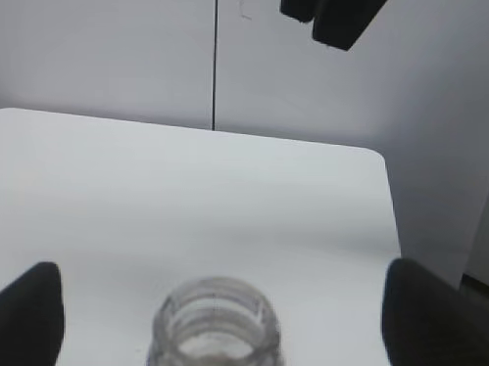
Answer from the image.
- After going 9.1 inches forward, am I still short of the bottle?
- No
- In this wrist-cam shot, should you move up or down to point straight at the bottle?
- Down
